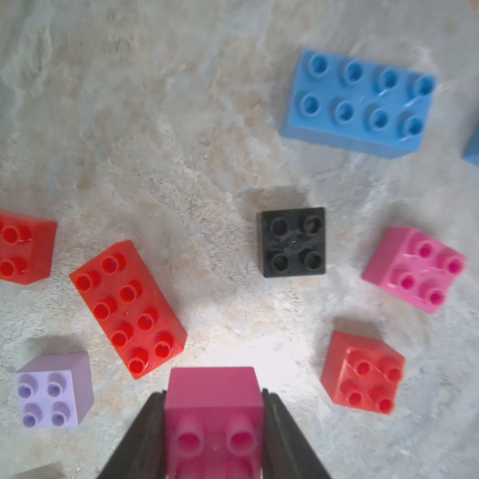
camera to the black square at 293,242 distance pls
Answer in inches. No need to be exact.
~5 in

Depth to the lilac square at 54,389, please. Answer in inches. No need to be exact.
~6 in

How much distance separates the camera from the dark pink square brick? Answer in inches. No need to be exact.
~3 in

